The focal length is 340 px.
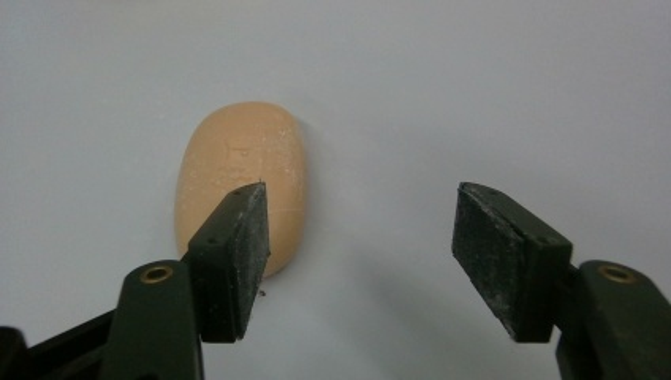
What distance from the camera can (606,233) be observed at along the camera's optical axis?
14.4 cm

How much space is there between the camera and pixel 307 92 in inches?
7.92

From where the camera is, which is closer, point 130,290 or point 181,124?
point 130,290

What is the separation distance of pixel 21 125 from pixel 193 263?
223mm

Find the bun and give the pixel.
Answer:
(239,181)

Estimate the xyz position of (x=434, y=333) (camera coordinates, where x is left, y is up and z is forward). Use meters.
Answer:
(-0.038, -0.054, 0.130)

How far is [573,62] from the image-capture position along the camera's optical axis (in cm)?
19.6

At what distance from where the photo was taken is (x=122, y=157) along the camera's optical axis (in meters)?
0.188

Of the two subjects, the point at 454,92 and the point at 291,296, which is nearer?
the point at 291,296

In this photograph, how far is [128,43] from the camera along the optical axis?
0.242 m

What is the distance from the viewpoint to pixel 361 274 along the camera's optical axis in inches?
5.68

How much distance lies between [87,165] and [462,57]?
0.224m

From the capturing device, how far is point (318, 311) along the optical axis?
0.138m

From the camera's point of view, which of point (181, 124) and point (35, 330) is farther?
point (181, 124)

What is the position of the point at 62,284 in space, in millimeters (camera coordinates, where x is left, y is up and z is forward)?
(123, -42, 154)

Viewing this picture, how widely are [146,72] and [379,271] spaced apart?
7.79 inches

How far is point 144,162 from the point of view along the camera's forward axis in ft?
0.607

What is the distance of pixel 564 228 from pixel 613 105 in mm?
83
